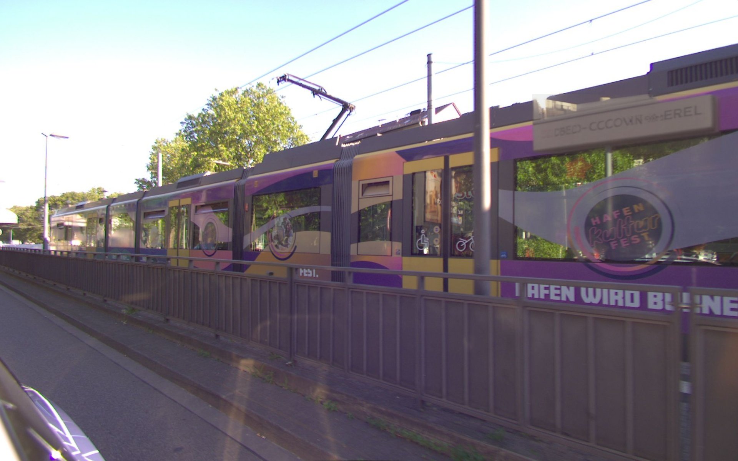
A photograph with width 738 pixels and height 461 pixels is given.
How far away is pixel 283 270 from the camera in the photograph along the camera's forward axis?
7.87 meters

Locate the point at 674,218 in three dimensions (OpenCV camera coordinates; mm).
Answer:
(3100, -107, 3820)

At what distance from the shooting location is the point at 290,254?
25.5 ft

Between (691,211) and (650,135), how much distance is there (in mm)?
846

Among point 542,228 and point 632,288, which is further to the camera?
point 542,228

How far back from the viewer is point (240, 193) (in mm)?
9042

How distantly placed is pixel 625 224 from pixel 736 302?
3.59 ft

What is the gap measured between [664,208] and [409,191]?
3.11 meters

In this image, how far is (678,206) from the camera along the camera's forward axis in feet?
12.4

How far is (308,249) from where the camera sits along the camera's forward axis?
742 cm

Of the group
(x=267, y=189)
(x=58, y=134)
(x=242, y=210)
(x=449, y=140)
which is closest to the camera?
(x=449, y=140)

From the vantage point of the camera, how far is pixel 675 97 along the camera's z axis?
387 centimetres

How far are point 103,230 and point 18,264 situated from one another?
9.61ft

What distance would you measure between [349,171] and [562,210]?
3527mm

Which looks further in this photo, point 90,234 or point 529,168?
point 90,234

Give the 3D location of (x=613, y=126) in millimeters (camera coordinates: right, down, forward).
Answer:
(2700, -1072, 4137)

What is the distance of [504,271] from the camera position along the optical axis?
16.0 feet

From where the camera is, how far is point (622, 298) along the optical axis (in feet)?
13.3

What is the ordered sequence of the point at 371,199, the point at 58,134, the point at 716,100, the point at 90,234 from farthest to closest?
the point at 90,234
the point at 58,134
the point at 371,199
the point at 716,100

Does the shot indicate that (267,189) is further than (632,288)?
Yes

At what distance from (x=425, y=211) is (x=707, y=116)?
3784 mm

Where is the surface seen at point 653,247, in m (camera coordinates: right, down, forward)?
(2.98, 0.18, 3.94)

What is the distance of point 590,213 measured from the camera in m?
4.29
